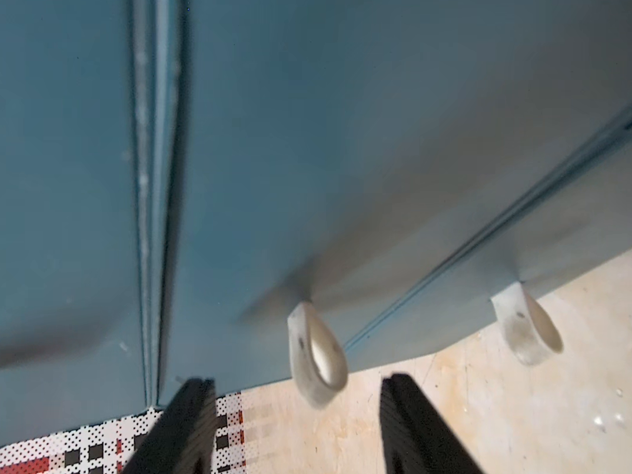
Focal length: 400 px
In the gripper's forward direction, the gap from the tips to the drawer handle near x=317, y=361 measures 0.7cm.
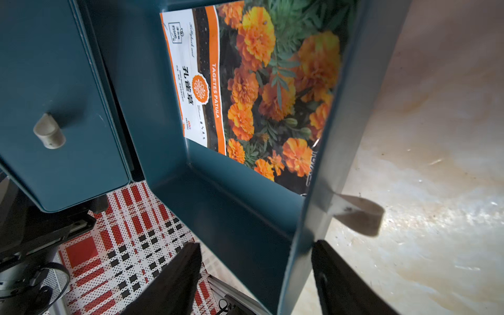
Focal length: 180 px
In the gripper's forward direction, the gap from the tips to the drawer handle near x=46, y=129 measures 6.1cm.
